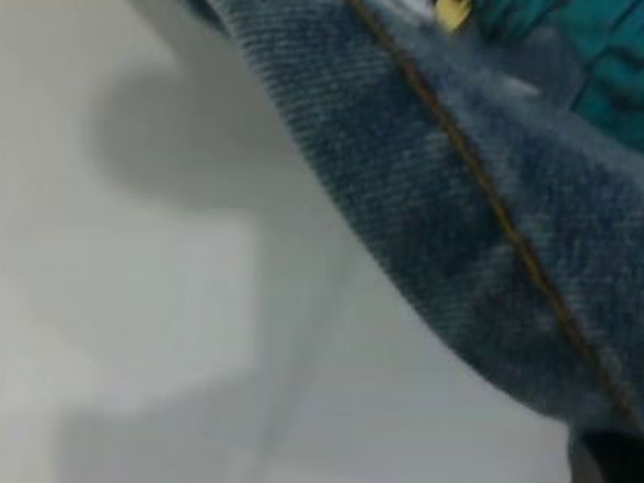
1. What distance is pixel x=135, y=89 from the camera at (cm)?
About 20.3 cm.
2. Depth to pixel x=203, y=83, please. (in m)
Around 0.204 m.
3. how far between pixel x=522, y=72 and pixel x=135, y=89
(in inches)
Roughly 3.2 in in a straight line.
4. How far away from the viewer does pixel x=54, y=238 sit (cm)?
20.5 cm or so.
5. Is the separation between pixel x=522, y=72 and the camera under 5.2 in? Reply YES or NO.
NO
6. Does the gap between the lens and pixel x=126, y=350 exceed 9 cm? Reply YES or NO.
YES
